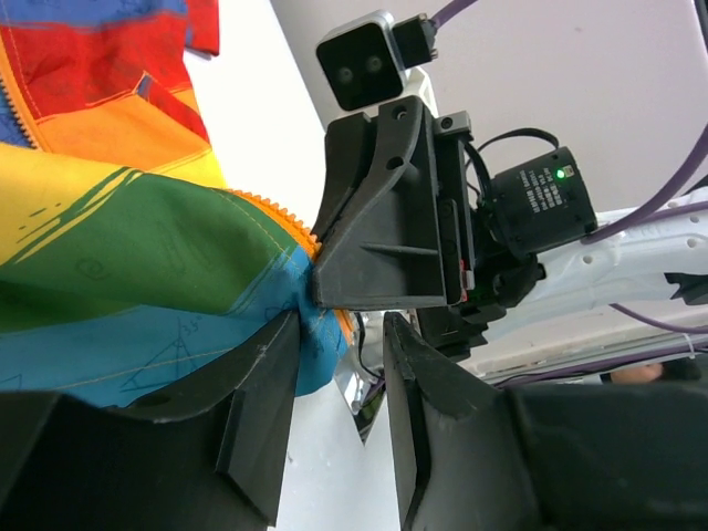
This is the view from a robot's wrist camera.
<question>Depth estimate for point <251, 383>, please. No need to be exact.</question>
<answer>Roughly 0.09 m.</answer>
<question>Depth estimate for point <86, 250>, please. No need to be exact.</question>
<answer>Roughly 0.13 m.</answer>
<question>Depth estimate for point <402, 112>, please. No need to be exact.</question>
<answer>Roughly 0.21 m.</answer>
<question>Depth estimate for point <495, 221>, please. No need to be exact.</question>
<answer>Roughly 0.28 m.</answer>
